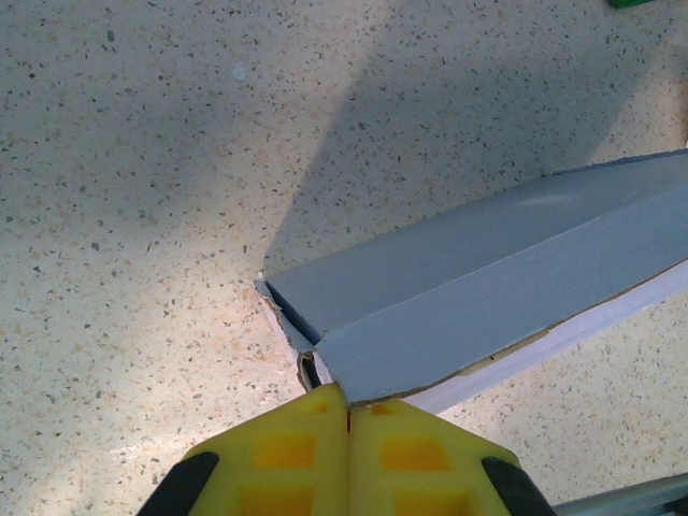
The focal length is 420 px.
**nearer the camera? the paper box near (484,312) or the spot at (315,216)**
the paper box near (484,312)

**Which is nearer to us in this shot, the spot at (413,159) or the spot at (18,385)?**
the spot at (18,385)

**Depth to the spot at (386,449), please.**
about 6.9 centimetres

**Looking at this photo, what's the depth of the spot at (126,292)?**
about 21.2 centimetres

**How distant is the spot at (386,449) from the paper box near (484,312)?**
about 4.7 centimetres

